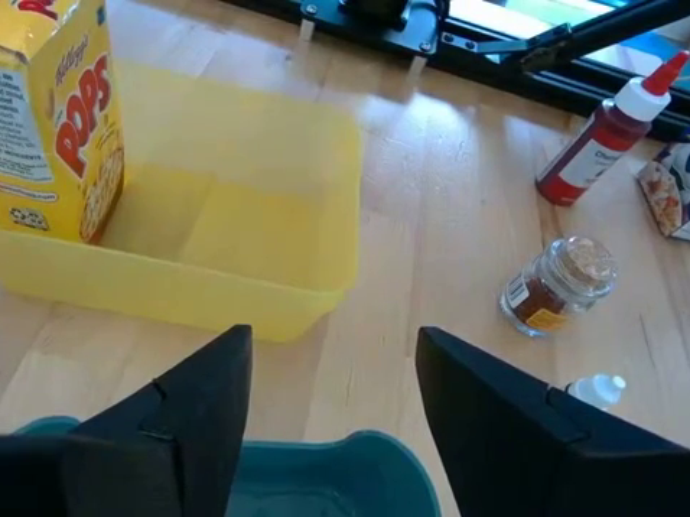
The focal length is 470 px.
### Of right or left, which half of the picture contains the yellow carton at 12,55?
Left.

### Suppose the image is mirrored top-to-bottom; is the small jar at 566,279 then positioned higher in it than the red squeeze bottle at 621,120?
Yes.

